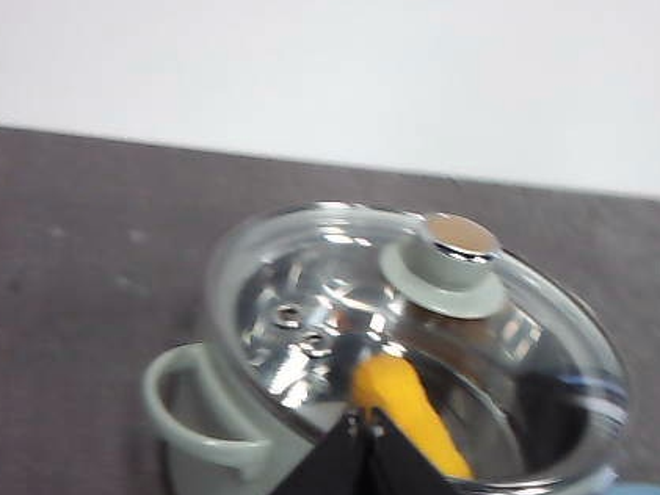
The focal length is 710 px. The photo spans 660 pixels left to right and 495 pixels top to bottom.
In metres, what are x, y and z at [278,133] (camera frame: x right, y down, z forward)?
(-0.062, -0.136, 0.870)

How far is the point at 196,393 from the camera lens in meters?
0.343

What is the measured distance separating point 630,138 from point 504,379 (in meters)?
0.677

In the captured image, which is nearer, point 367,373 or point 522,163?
point 367,373

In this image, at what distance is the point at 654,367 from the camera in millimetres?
655

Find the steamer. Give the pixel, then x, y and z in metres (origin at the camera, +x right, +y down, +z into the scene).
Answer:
[231, 491], at (-0.046, 0.115, 0.332)

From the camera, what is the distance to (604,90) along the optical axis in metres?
0.955

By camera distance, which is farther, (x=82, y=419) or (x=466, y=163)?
(x=466, y=163)

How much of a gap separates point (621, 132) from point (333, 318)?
2.382 feet

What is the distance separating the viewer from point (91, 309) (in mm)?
543

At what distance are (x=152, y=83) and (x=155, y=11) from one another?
7.6 cm

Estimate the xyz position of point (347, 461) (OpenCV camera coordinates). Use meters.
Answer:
(0.003, 0.032, 0.105)

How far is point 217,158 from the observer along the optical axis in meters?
0.807

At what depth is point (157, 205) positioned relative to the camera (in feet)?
2.266

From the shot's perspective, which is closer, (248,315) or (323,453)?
(323,453)

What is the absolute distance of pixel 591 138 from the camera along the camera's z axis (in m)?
0.999

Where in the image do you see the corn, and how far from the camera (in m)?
(409, 408), 0.396 m

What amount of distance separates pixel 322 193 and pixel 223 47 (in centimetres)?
18.9

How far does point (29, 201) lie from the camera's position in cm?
64.8
